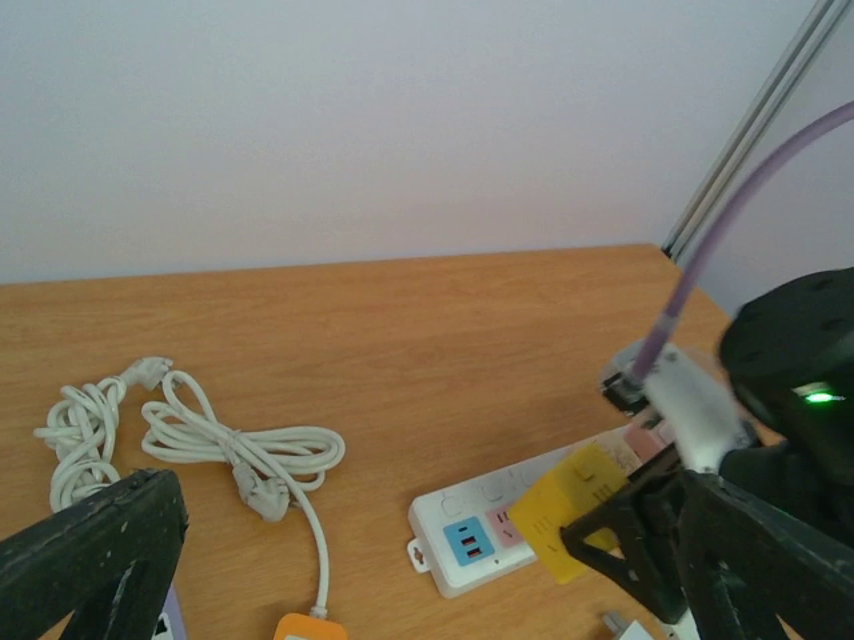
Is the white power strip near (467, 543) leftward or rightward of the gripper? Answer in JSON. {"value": "right"}
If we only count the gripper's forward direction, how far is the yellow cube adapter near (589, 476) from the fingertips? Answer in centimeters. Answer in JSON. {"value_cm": 19}
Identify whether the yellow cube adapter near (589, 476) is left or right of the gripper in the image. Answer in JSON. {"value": "right"}
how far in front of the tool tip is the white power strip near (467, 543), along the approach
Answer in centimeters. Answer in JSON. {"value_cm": 23}
